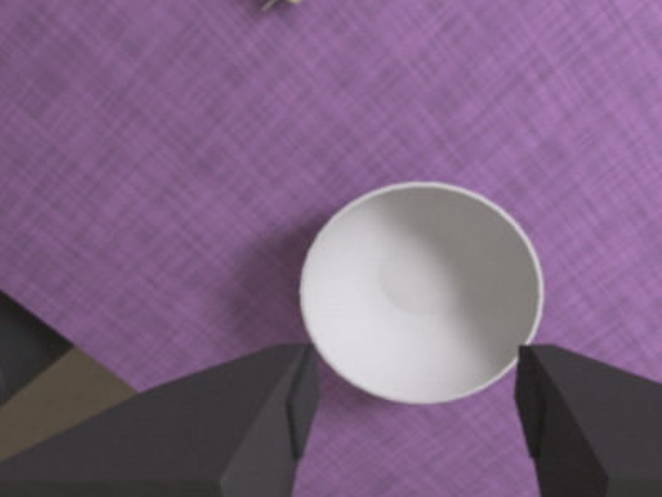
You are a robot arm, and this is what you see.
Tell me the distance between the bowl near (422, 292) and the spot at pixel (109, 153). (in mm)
263 mm

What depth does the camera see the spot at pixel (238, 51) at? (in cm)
40.0 cm

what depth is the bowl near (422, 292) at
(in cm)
43.2 cm

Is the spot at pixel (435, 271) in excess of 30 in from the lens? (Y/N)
N

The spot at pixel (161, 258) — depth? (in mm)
465 mm

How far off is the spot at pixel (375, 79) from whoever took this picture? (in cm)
38.8 cm

